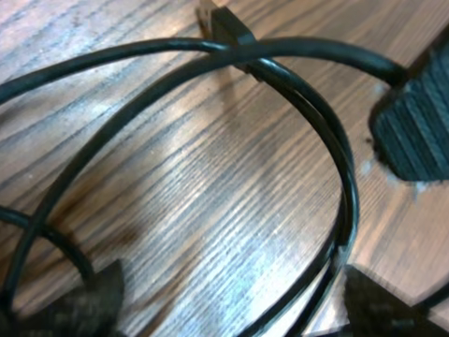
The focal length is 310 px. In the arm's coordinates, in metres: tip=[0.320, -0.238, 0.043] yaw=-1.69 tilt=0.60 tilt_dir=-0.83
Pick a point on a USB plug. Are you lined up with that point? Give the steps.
USB plug: pixel (223, 22)
Going straight down, the gripper lands at: (189, 238)
Offset right in the image ≈ 0.007 m
Offset up in the image ≈ 0.093 m
Image right, in the arm's axes = (cos(yaw), sin(yaw)) = (cos(-1.69), sin(-1.69)) = (-0.119, -0.993)
Image up, in the arm's axes = (-sin(yaw), cos(yaw)) = (0.993, -0.119)
Move = offset right * image right + offset up * image up = 0.007 * (-0.119, -0.993) + 0.093 * (0.993, -0.119) = (0.092, -0.018) m
Target = tip + move = (0.320, -0.238) + (0.092, -0.018) = (0.412, -0.256) m
Length of the move = sqrt(0.092^2 + (-0.018)^2) = 0.094 m
Lined up (within 0.02 m)? 0.094 >= 0.02, so no
